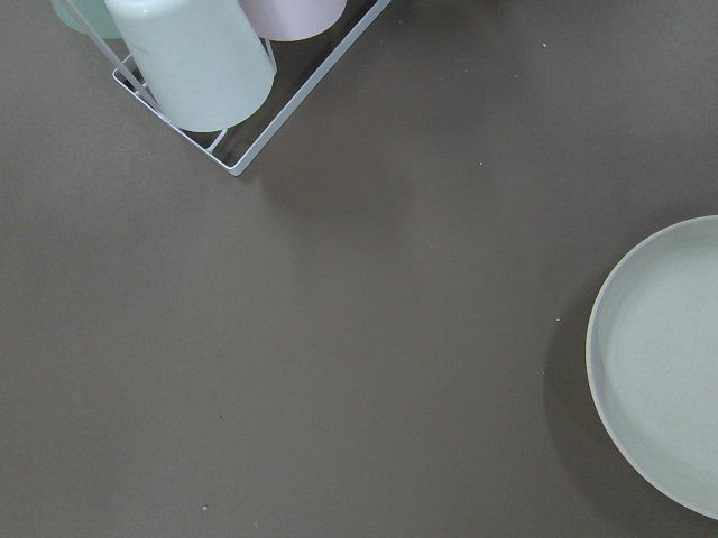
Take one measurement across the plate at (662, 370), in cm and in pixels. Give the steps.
Physical size ≈ 16.1 cm
Edges: (651, 235), (651, 484)
Size in pixels = 484 − 235 = 249 px
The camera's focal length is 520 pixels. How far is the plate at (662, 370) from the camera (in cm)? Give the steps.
Distance from the camera = focal length × physical size ÷ size in pixels = 520 × 16.1 ÷ 249 = 33.6 cm
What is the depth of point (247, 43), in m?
0.29
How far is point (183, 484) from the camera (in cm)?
36.3
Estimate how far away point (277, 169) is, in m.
0.40
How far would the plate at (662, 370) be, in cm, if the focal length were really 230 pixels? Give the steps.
Distance from the camera = focal length × physical size ÷ size in pixels = 230 × 16.1 ÷ 249 = 14.9 cm
